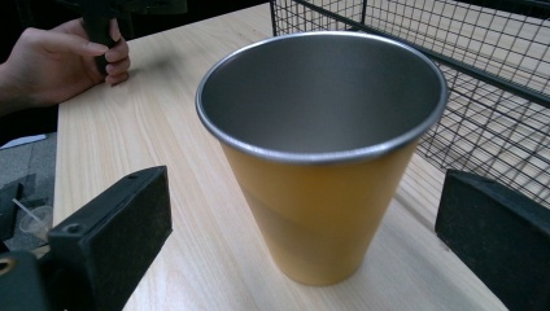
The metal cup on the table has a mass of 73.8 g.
What depth does the camera see the surface at [366, 277] at (inches)?
Answer:
6.1 in.
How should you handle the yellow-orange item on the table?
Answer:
Grip its sides gently, keeping it upright.
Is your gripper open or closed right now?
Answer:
It's open.
Report the depth value at the cup at [323, 156]. (in inches)
Answer:
2.8 in.
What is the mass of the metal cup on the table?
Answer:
The metal cup has a mass of 73.8 g.
Measured from the camera, is the surface at [217, 262] farther than the surface at [280, 100]?
Answer:
Yes.
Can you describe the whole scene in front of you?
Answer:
A metal cup with a yellow-orange outside and a bare silver inside stands on a light wood-grain table between my two black gripper jaws. A black wire mesh basket is behind it on the right, and a person's hand holds a black object at the upper left. Past the table's left edge, a clear plastic cup and some dark items are on the floor below.
